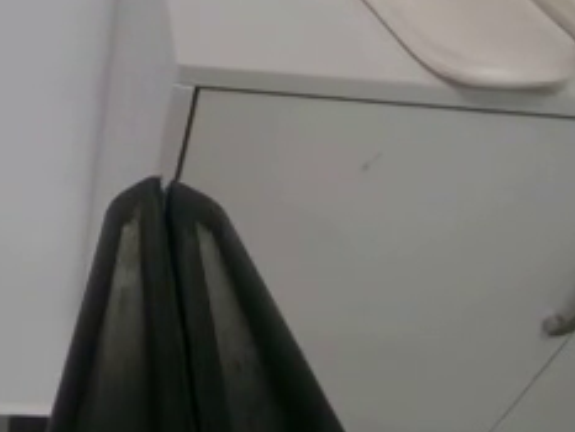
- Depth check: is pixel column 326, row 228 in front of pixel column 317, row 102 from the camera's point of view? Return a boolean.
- false
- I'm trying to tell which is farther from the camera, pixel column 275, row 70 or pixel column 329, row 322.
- That's pixel column 329, row 322.
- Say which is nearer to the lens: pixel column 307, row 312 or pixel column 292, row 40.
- Pixel column 292, row 40 is the nearer one.
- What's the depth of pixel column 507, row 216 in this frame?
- Close to 0.377 meters.
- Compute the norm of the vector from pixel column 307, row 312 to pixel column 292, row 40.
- roughly 0.139 meters
